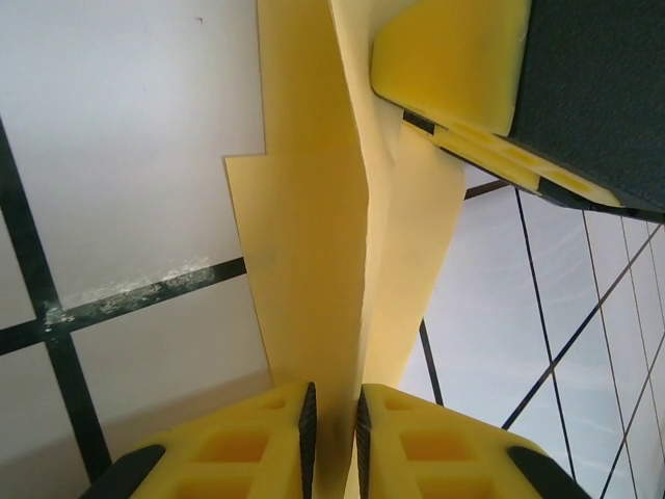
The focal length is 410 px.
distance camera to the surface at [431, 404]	7.8 centimeters
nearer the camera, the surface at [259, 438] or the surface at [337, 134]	The surface at [259, 438]
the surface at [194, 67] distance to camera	9.3 centimeters
